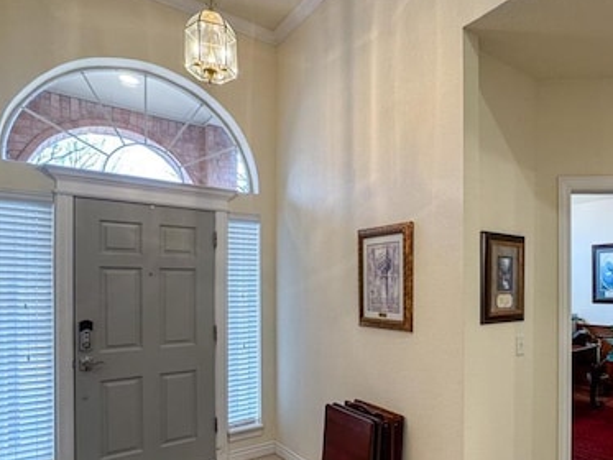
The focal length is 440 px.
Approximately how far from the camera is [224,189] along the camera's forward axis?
367 centimetres

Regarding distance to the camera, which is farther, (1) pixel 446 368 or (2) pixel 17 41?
(2) pixel 17 41

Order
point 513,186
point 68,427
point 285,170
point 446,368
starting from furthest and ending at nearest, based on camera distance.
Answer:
1. point 285,170
2. point 68,427
3. point 513,186
4. point 446,368

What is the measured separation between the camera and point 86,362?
3.14 metres

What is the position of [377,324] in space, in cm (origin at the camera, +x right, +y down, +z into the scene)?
(44, 57, 258)

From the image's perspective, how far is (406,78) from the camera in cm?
253

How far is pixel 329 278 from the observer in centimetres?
314

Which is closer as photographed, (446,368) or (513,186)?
(446,368)

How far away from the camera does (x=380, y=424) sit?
2217 millimetres

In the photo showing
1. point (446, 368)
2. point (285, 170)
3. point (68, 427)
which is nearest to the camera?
point (446, 368)

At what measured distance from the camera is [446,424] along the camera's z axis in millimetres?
2039

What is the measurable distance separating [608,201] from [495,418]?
457cm

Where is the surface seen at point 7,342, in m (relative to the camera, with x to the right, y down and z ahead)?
(-1.74, 0.71, 3.00)

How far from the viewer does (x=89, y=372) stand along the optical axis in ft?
10.3

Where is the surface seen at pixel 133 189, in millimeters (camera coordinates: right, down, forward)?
(-1123, -238, 3403)

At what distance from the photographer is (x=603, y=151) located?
8.22 ft

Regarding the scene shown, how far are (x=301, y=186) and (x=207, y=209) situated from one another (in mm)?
728

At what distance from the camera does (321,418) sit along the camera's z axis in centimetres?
308

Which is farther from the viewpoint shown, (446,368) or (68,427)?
(68,427)

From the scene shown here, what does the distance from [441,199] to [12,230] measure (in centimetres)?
258

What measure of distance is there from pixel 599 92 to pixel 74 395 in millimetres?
3822

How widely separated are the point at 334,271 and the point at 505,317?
124 centimetres

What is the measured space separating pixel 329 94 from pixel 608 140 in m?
1.86
